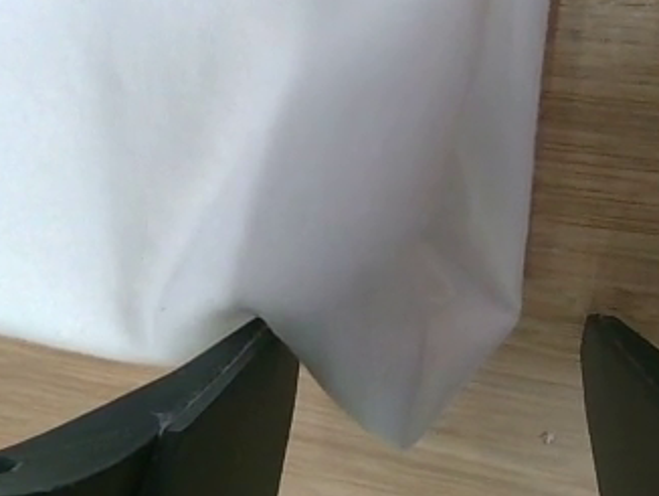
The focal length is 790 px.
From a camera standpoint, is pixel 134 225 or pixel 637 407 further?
pixel 134 225

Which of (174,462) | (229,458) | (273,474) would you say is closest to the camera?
(174,462)

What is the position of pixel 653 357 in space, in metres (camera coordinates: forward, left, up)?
(0.114, -0.049, -0.017)

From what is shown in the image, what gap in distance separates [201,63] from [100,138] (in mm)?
25

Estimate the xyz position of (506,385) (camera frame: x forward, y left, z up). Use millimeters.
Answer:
(158, -36, -28)

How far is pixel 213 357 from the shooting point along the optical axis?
12.2cm

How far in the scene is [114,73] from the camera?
144mm

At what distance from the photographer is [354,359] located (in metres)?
0.137

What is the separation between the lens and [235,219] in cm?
13.3

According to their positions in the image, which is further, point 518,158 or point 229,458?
point 518,158

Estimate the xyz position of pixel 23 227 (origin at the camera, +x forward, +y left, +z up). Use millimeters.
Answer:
(156, 56, 4)

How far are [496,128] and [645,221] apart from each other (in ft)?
0.107

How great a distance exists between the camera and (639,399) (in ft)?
0.335

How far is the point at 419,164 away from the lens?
0.417 ft

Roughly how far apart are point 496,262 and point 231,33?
0.198ft

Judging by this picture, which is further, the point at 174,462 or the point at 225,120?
the point at 225,120

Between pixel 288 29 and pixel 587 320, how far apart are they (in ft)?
0.244

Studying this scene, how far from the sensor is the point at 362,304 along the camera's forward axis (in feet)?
0.436

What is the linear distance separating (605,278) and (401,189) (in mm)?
45

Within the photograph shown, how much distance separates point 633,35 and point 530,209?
36 millimetres

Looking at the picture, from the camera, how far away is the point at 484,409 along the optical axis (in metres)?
0.163

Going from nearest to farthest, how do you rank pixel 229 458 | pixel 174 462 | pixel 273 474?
pixel 174 462 < pixel 229 458 < pixel 273 474

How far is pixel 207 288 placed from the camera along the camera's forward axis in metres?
0.137
